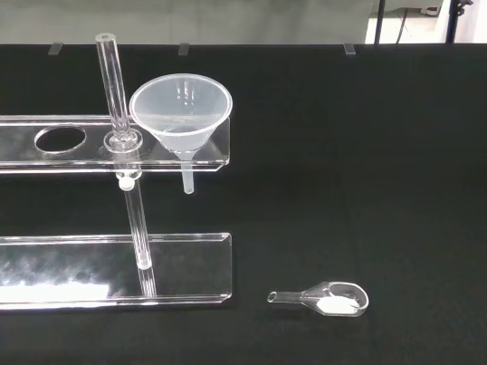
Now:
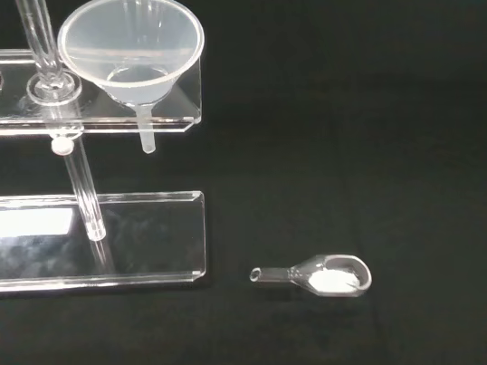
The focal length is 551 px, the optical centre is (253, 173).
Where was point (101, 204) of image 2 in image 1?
[149, 241]
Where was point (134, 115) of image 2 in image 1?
[179, 159]
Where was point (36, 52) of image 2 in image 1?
[113, 116]
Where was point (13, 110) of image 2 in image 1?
[94, 155]
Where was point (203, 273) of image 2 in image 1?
[229, 295]
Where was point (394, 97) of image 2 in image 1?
[394, 161]
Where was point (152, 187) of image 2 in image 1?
[190, 231]
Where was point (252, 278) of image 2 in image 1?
[269, 300]
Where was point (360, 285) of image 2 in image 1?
[359, 307]
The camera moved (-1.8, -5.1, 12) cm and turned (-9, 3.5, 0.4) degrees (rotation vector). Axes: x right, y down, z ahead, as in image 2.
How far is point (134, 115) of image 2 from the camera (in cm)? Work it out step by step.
In image 1: (179, 159)
Lens distortion: small
Without the rotation = (179, 159) rotated by (9, -3.5, -0.4) degrees = (142, 71)
Disparity in y = 71 − 115 = -44 px
Pixels from centre = 71 − 173 = -102 px
Depth = (focal length × move down − pixels from centre × move ahead) ÷ disparity = (551 × (-5.1) − (-102) × 12) ÷ (-44) = (-2810.1 − (-1224)) ÷ (-44) = -1586.1 ÷ (-44) = 36.0 cm
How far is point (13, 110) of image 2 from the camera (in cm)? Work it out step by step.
In image 1: (94, 155)
Lens distortion: small
Without the rotation = (94, 155) rotated by (9, -3.5, -0.4) degrees = (53, 67)
Disparity in y = 67 − 110 = -43 px
Pixels from centre = 67 − 173 = -106 px
Depth = (focal length × move down − pixels from centre × move ahead) ÷ disparity = (551 × (-5.1) − (-106) × 12) ÷ (-43) = (-2810.1 − (-1272)) ÷ (-43) = -1538.1 ÷ (-43) = 35.8 cm
